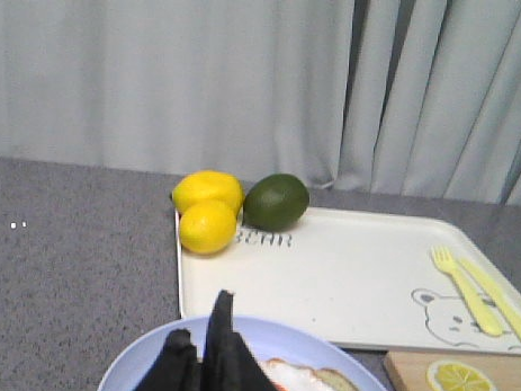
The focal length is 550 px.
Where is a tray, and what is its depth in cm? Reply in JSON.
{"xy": [350, 276], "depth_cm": 61.5}
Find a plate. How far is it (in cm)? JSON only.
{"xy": [270, 338], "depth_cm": 47.5}
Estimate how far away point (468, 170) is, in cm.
83.5
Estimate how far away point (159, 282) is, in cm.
55.9
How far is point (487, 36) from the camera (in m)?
0.72
